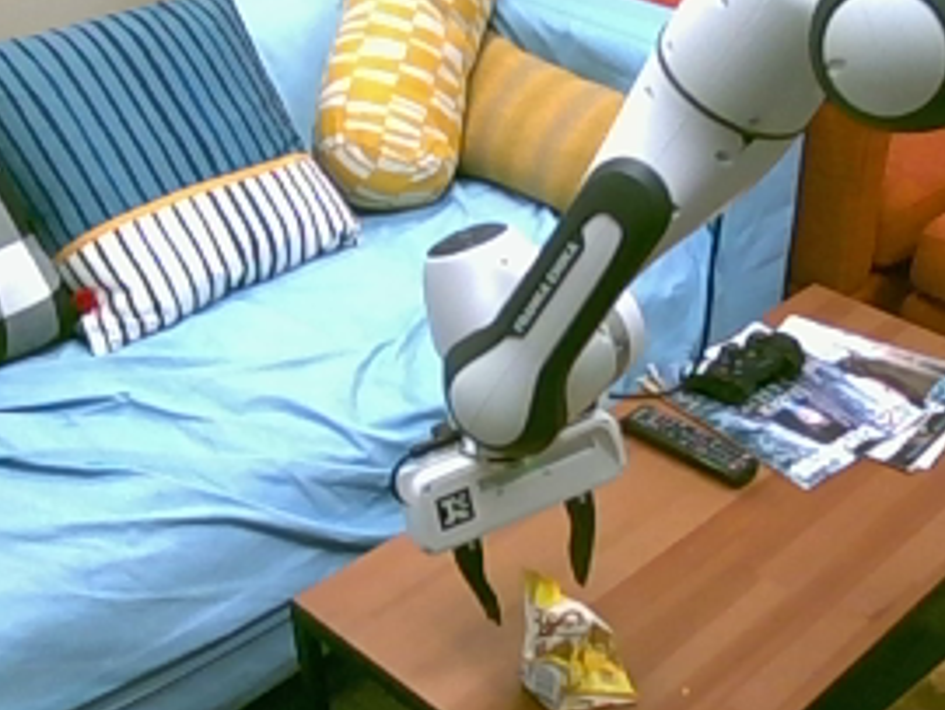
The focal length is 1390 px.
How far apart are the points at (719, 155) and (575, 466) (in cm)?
38.5
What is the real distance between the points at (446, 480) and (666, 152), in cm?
37.3
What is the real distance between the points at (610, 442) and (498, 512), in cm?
11.5
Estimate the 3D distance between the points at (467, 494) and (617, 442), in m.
0.14
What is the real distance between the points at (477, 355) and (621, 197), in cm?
16.4
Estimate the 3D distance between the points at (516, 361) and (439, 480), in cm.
20.5
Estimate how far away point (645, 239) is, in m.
0.89
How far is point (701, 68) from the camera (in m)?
0.85
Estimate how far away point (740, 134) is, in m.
0.87
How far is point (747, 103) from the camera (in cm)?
85.1
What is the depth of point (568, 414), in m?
0.99
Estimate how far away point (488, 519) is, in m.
1.17
